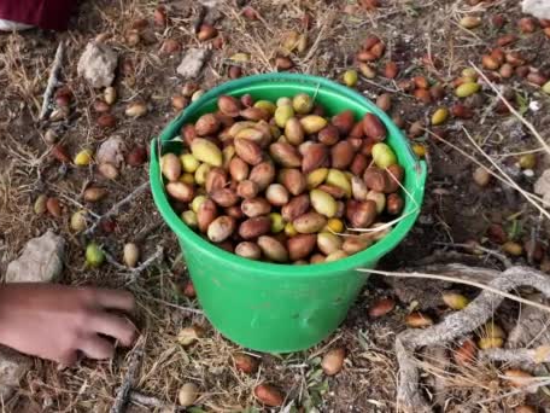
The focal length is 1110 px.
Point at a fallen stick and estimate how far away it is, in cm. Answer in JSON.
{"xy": [52, 82], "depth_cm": 143.6}
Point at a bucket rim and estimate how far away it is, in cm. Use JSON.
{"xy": [290, 268], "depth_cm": 100.0}
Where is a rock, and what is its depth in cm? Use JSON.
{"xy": [37, 261], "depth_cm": 126.6}
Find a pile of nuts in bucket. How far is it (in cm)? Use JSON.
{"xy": [286, 180], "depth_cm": 107.5}
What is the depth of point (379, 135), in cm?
107.8
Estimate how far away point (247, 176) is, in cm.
106.8
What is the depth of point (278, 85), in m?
1.130
